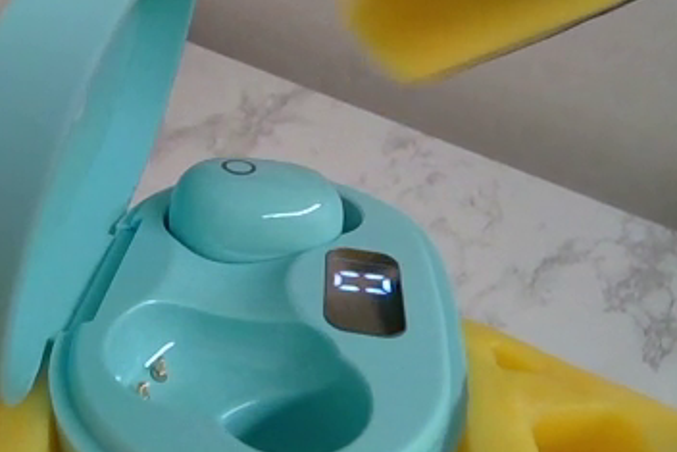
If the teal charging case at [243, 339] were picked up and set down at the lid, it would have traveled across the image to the left.
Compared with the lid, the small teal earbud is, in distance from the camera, farther.
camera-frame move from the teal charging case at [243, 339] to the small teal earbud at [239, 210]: 0.0 inches left, 0.4 inches up and 0.5 inches forward
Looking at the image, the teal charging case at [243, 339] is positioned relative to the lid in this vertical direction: down.
